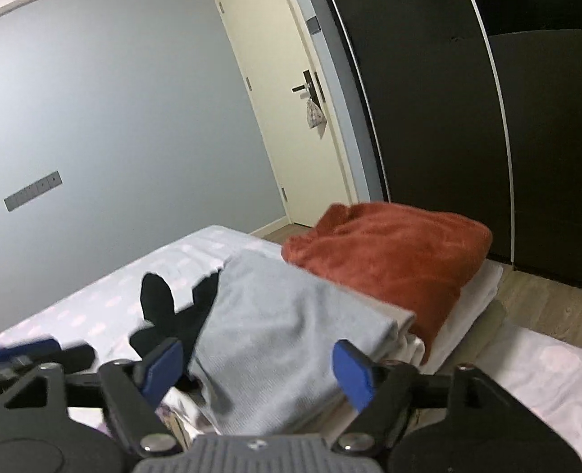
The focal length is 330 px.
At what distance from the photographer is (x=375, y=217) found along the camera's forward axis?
0.538 meters

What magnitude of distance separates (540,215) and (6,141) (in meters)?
2.771

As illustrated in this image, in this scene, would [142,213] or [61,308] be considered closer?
[61,308]

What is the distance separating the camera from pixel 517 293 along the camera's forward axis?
1.188 m

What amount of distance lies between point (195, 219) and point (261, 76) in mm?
1040

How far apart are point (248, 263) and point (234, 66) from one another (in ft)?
7.028

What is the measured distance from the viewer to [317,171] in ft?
6.678

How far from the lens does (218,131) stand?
2.202 metres

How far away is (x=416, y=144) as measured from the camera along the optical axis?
1.455 m

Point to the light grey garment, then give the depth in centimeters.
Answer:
(287,335), 34.4 centimeters

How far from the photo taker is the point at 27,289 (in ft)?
5.415

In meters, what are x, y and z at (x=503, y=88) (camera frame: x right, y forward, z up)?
(0.776, 0.970, 0.545)

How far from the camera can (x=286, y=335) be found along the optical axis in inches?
13.55

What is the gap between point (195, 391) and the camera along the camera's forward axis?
301 millimetres

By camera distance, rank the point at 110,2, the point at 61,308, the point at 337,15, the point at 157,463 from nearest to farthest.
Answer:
the point at 157,463 → the point at 61,308 → the point at 337,15 → the point at 110,2

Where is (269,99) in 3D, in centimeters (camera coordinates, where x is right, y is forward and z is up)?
(-12.7, 209.0, 89.0)

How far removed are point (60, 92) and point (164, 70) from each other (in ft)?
2.304

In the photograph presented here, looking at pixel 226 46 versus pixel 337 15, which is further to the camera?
pixel 226 46
